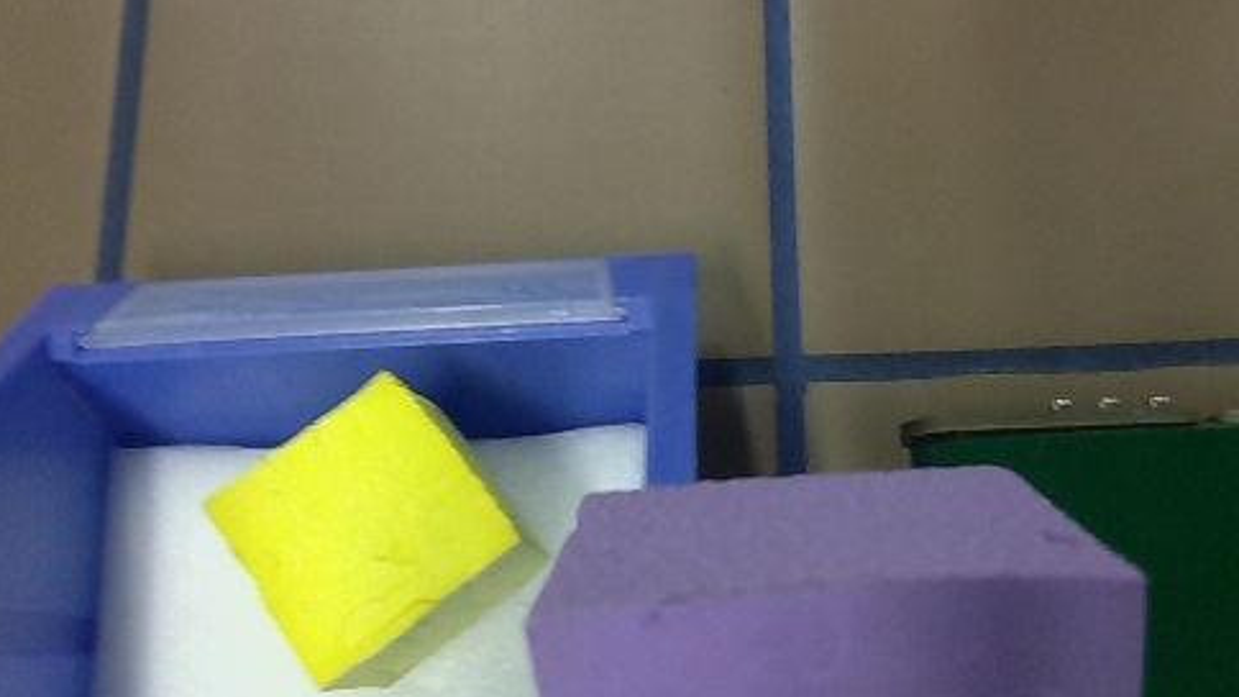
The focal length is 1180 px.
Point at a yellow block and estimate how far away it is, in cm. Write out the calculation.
Position in the image: (372, 526)
Edge pixels: (271, 612), (475, 462)
Size in pixels = √((475 - 271)² + (612 - 462)²) = 253 px
True size ≈ 6.3 cm
Distance = focal length · true size / size in pixels = 1180 · 6.3 / 253 = 29.4 cm
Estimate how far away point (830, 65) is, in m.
0.43
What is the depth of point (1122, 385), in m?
0.41
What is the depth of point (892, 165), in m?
0.42
